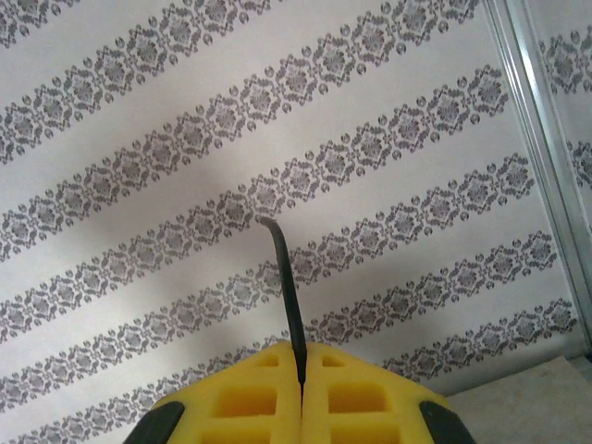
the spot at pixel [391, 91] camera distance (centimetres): 52.0
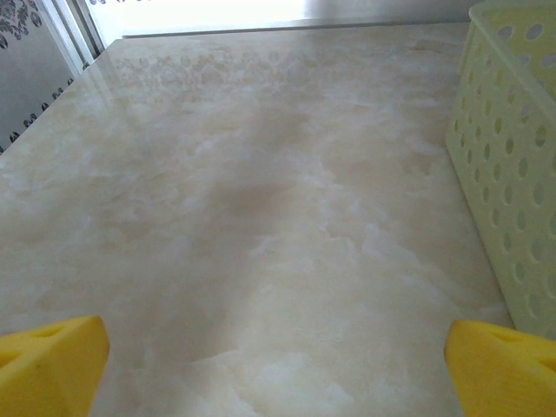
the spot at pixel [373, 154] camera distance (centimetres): 23.4
